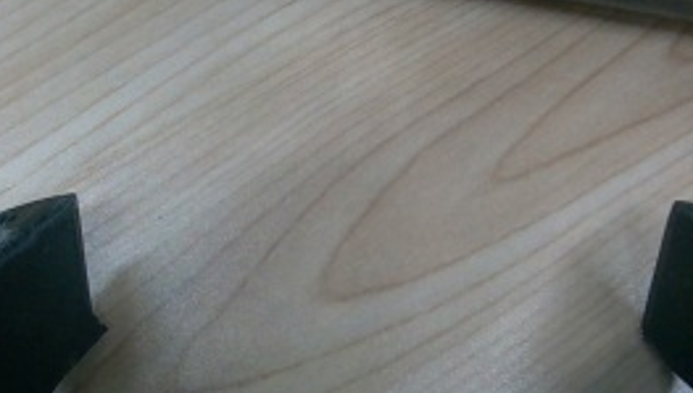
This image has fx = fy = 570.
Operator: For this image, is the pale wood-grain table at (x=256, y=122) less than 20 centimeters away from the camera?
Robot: yes
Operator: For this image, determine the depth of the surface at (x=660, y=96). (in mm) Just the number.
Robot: 121
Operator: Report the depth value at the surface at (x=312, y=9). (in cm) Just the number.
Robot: 13
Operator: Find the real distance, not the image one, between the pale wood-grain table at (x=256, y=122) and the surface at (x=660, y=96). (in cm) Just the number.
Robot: 8
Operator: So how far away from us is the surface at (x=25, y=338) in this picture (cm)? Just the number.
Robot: 7
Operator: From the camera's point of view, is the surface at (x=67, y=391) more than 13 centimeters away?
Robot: no
